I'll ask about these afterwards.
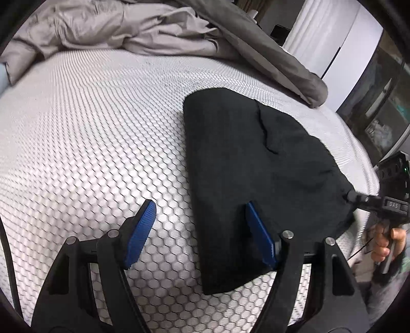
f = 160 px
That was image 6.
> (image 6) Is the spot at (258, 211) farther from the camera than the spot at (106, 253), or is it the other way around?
The spot at (258, 211) is deeper.
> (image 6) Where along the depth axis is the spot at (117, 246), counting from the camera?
0.060m or so.
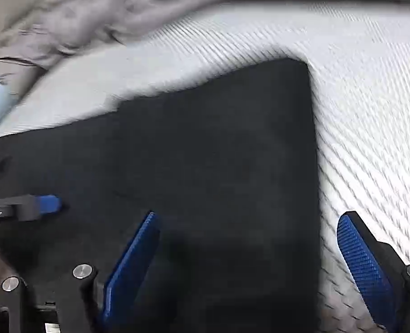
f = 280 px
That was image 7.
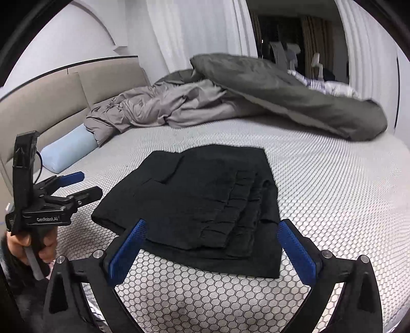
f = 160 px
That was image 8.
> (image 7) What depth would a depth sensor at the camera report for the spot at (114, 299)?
0.072m or so.
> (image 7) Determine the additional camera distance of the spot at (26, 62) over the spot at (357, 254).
I'd say 0.760m.
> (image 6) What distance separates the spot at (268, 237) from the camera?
Its depth is about 0.072m.
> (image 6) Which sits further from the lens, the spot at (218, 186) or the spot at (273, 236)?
The spot at (218, 186) is the farther one.
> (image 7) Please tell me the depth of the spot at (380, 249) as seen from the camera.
Maybe 0.079m.
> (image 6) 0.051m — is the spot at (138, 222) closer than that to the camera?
no
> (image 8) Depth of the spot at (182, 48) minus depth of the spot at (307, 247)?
1.611m, approximately.
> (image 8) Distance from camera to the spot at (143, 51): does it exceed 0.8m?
yes
